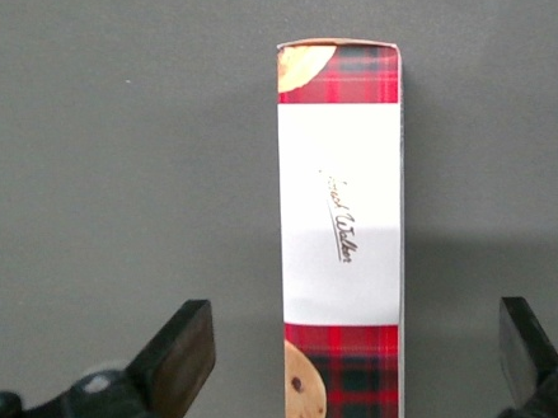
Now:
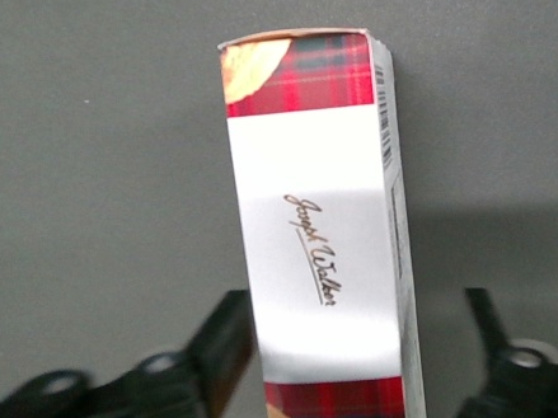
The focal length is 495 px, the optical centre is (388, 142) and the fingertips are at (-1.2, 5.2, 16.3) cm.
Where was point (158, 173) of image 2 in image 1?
[186, 150]
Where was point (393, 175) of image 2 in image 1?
[400, 166]
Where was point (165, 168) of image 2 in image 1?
[193, 146]
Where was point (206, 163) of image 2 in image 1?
[231, 145]
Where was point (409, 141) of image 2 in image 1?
[411, 142]
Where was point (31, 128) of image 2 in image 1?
[73, 101]
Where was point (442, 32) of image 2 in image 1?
[447, 52]
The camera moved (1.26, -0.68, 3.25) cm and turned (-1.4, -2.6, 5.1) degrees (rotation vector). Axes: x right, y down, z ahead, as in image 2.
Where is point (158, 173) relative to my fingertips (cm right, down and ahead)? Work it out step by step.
In image 1: (186, 150)
Lens distortion: small
With the camera's turn undone = (186, 150) rotated by (1.4, 2.6, -5.1) degrees = (213, 155)
Shift in x = 213 - 158 = 55 px
Pixels from centre = 213 - 388 = -175 px
Depth = (focal length * move right - pixels from centre * move ahead) / shift = (495 * 1.26 - (-175) * 3.25) / 55 = (623.7 - (-568.75)) / 55 = 1192.45 / 55 = 21.7 cm
Right of the camera = (x - centre x) * depth / focal length = (158 - 388) * 21.7 / 495 = -10.1 cm
Down from the camera = (y - centre y) * depth / focal length = (173 - 142) * 21.7 / 495 = 1.4 cm
From the fingertips = (right, down, depth) - fingertips = (-10.1, 1.4, 21.7) - (-1.2, 5.2, 16.3) = (-8.9, -3.8, 5.4) cm
Between the fingers? no
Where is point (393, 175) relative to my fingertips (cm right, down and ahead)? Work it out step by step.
In image 1: (400, 166)
Lens distortion: small
With the camera's turn undone = (400, 166) rotated by (1.4, 2.6, -5.1) degrees = (424, 152)
Shift in x = 424 - 393 = 31 px
Pixels from centre = 424 - 388 = 36 px
Depth = (focal length * move right - pixels from centre * move ahead) / shift = (495 * 1.26 - 36 * 3.25) / 31 = (623.7 - 117) / 31 = 506.7 / 31 = 16.3 cm
Right of the camera = (x - centre x) * depth / focal length = (393 - 388) * 16.3 / 495 = 0.2 cm
Down from the camera = (y - centre y) * depth / focal length = (175 - 142) * 16.3 / 495 = 1.1 cm
From the fingertips = (right, down, depth) - fingertips = (0.2, 1.1, 16.3) - (-1.2, 5.2, 16.3) = (1.4, -4.1, 0.0) cm
Between the fingers? no
